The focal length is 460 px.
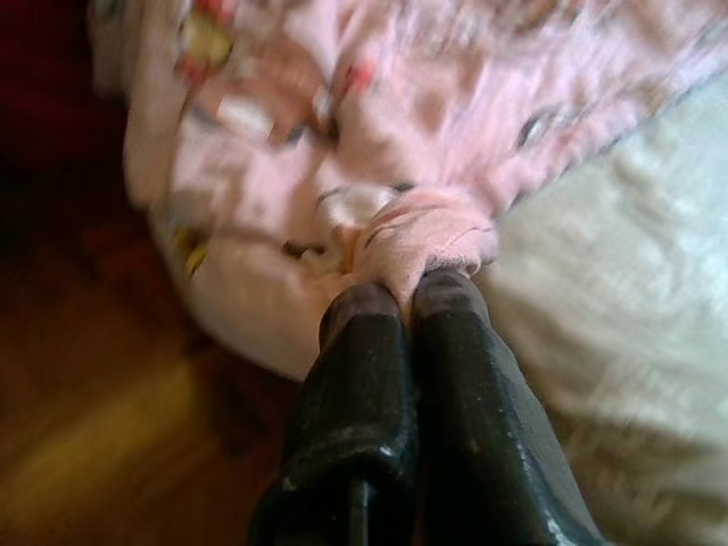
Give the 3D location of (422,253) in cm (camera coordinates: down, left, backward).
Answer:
(-0.3, -1.2, -8.8)

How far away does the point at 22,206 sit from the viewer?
91.3 centimetres

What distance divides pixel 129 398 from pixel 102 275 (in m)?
0.246

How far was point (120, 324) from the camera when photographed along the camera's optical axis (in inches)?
34.07

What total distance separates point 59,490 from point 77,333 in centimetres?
27.0

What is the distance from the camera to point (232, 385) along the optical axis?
2.860 feet

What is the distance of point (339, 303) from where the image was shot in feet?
0.251

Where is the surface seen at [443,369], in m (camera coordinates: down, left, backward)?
(0.013, -0.011, -0.061)

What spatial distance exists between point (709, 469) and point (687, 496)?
2.5cm

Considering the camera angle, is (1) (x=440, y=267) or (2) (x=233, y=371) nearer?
(1) (x=440, y=267)

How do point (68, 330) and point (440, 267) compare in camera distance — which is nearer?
point (440, 267)

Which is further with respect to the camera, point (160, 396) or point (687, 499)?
point (160, 396)

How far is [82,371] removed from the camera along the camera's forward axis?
32.67 inches

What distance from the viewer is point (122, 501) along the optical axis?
2.604 feet

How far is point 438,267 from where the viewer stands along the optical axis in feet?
0.278

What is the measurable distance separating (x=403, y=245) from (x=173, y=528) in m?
0.902

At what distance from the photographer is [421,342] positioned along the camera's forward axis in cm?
6.7

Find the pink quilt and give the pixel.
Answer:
(432, 234)
